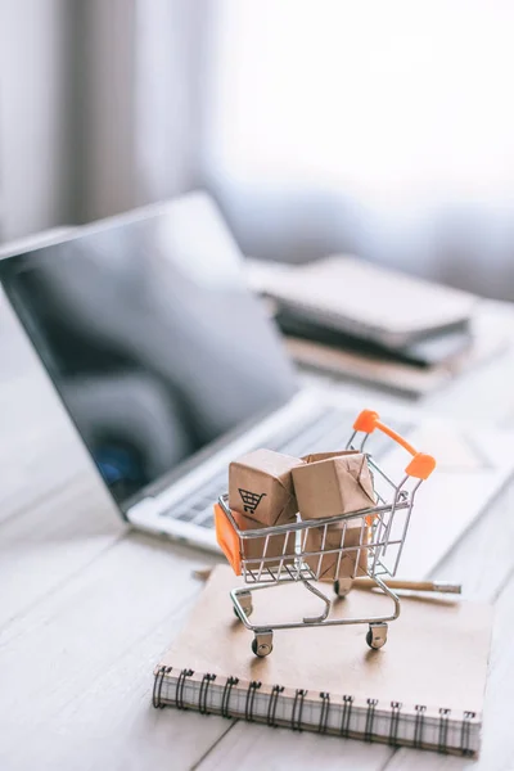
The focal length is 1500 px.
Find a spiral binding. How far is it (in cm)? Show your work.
Pixel: (324, 712)
Edges: (154, 684), (470, 735)
Span in pixels = sqrt((470 - 154)**2 + (735 - 684)**2) = 320 px
Real span ~ 17.6 cm
Depth = focal length * real span / span in pixels = 1500 * 17.6 / 320 = 82.5 cm
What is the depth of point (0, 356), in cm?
136.5
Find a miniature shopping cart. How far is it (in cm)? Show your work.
Pixel: (312, 562)
Edges: (235, 611), (433, 467)
Span in pixels = sqrt((433 - 235)**2 + (611 - 467)**2) = 245 px
Real span ~ 13.9 cm
Depth = focal length * real span / span in pixels = 1500 * 13.9 / 245 = 85.1 cm
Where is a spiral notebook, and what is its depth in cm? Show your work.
Pixel: (336, 667)
Edges: (166, 654), (485, 680)
Span in pixels = sqrt((485 - 166)**2 + (680 - 654)**2) = 320 px
Real span ~ 18.2 cm
Depth = focal length * real span / span in pixels = 1500 * 18.2 / 320 = 85.3 cm
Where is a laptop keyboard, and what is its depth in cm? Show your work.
Pixel: (289, 443)
Edges: (163, 515), (410, 425)
Span in pixels = sqrt((410 - 163)**2 + (515 - 425)**2) = 263 px
Real span ~ 20.7 cm
Depth = focal length * real span / span in pixels = 1500 * 20.7 / 263 = 118.1 cm
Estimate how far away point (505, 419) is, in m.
1.30
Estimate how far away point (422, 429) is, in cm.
123.1
